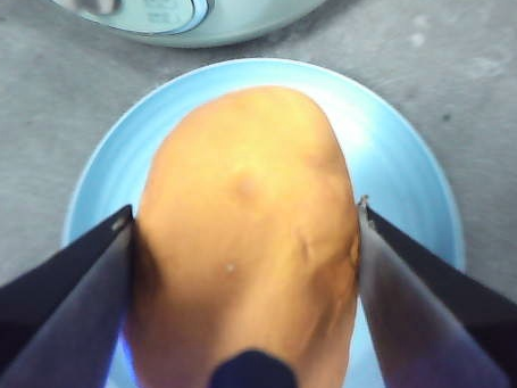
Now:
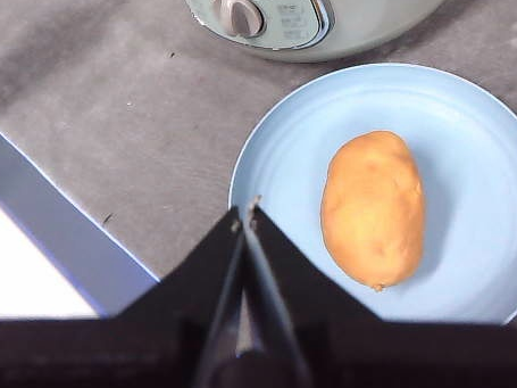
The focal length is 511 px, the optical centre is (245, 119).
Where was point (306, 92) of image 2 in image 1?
[176, 89]
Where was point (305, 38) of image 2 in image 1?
[175, 23]
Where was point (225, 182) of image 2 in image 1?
[64, 202]
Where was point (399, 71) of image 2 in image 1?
[289, 69]
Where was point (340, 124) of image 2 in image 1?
hidden
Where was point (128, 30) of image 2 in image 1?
out of view
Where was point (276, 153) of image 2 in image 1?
[135, 165]
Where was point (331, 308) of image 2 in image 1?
on the gripper
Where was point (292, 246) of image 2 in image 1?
on the gripper
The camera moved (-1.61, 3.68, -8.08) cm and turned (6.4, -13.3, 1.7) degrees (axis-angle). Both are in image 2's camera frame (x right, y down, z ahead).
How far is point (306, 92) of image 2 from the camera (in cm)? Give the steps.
In image 1: (176, 89)
Lens distortion: small
Without the rotation = (176, 89) rotated by (-6.4, 13.3, -1.7) degrees = (295, 147)
Disparity in y = 147 - 92 = 55 px
Pixels from centre = 147 - 119 = 28 px
Depth = (focal length × move down - pixels from centre × move ahead) / disparity = (511 × 3.68 - 28 × (-8.08)) / 55 = (1880.48 - (-226.24)) / 55 = 2106.72 / 55 = 38.3 cm
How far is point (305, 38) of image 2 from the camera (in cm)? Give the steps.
In image 1: (175, 23)
Lens distortion: small
Without the rotation = (175, 23) rotated by (-6.4, 13.3, -1.7) degrees = (293, 82)
Disparity in y = 82 - 38 = 44 px
Pixels from centre = 82 - 119 = -37 px
Depth = (focal length × move down - pixels from centre × move ahead) / disparity = (511 × 3.68 - (-37) × (-8.08)) / 44 = (1880.48 - 298.96) / 44 = 1581.52 / 44 = 35.9 cm
